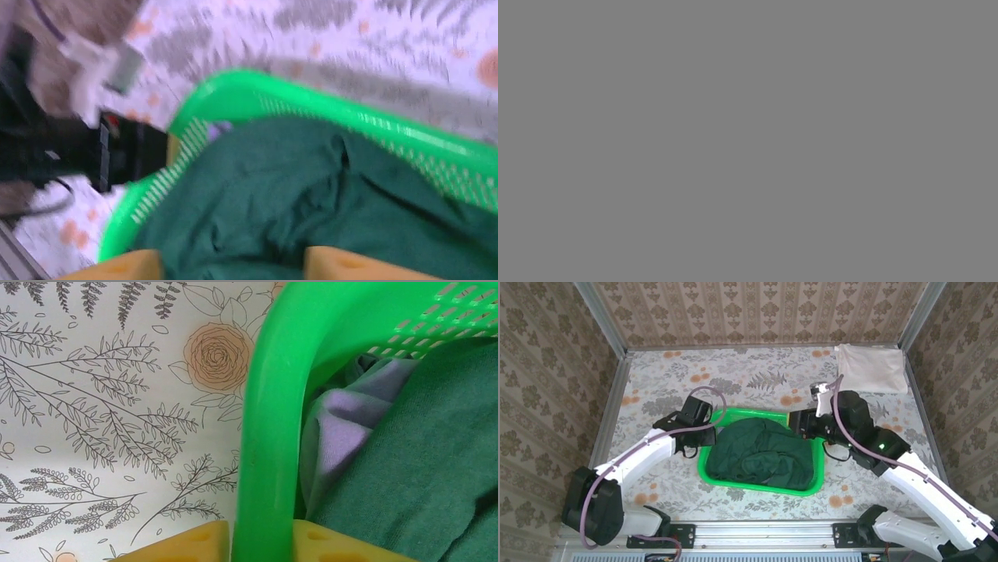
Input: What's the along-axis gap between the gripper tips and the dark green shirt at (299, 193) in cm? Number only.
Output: 18.6
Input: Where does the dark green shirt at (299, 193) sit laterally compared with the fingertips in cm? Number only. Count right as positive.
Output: +6.2
